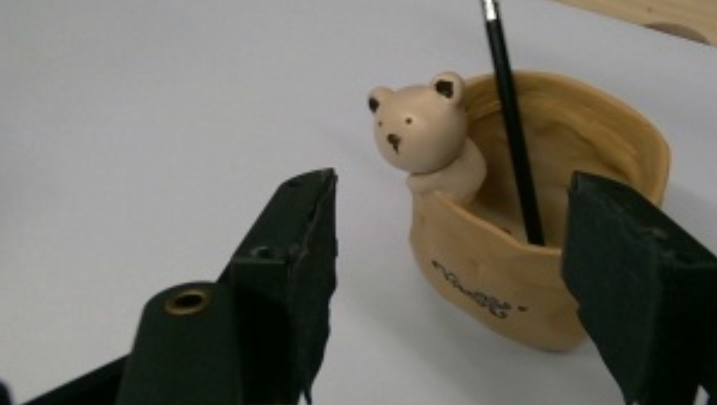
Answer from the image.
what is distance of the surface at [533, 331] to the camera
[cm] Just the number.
17.6
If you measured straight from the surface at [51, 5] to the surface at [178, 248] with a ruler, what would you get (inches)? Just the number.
12.6
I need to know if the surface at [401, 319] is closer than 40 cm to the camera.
yes
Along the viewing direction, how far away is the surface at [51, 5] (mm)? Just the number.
456
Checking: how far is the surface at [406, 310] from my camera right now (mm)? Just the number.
216
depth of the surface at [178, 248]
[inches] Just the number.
10.5
